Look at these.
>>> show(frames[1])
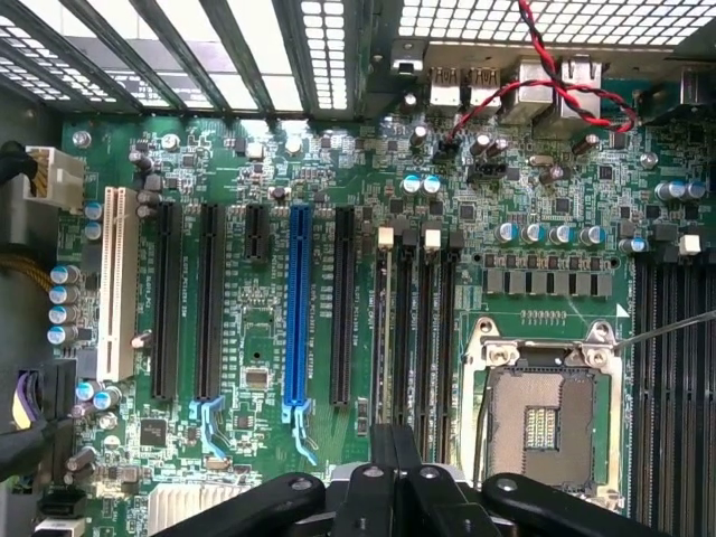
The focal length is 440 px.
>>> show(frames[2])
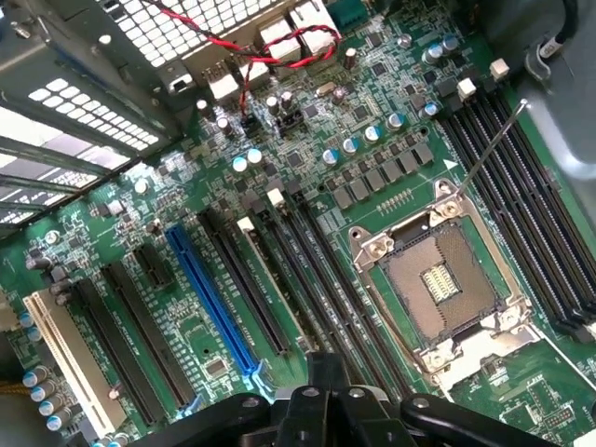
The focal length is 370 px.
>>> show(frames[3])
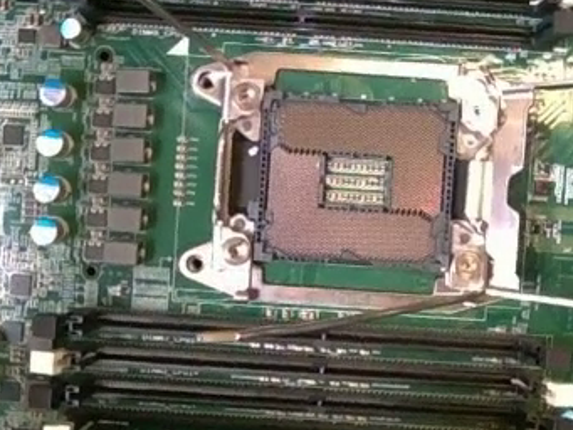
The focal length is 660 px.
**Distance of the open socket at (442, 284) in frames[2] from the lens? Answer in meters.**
0.208

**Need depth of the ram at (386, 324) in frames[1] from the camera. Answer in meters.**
0.178

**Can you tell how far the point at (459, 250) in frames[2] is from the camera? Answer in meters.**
0.207

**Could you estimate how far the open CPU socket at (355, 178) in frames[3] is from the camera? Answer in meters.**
0.203

